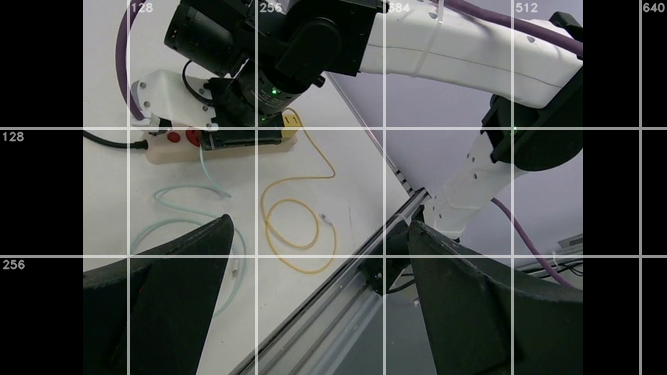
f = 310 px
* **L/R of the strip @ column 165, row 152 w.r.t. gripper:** left
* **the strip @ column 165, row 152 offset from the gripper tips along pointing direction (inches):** 8
